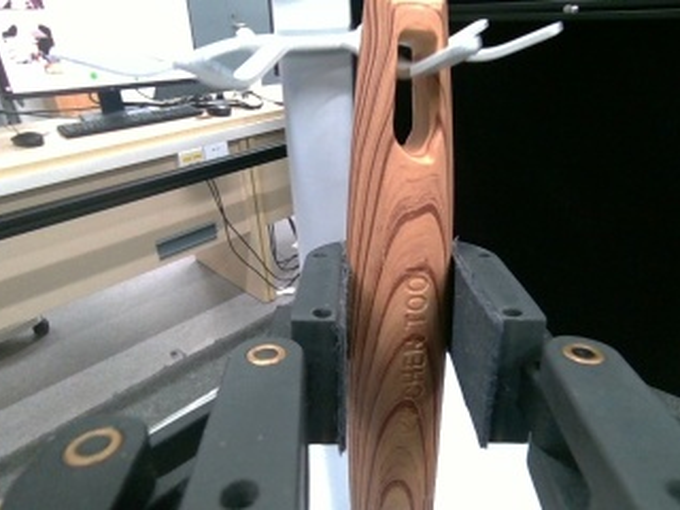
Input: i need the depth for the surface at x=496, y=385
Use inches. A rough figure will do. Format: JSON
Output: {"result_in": 3}
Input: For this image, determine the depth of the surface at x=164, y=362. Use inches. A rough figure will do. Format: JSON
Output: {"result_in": 62}
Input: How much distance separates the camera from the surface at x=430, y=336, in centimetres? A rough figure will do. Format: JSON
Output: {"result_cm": 10}
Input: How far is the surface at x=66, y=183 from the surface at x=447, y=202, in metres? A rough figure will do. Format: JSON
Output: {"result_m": 1.37}
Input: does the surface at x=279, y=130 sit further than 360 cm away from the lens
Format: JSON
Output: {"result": false}
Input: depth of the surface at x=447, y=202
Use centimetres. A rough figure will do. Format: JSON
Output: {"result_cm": 9}
